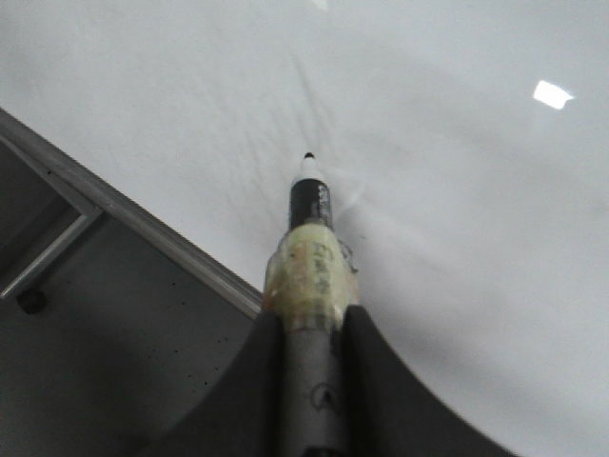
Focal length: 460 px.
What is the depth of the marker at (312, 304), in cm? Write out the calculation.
Actual span: about 2.3 cm
Edge pixels: (263, 304), (347, 304)
Span in pixels = 347 - 263 = 84 px
Depth = focal length * actual span / span in pixels = 460 * 2.3 / 84 = 12.6 cm
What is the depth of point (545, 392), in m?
0.207
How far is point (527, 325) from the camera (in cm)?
20.3
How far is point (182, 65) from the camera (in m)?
0.261
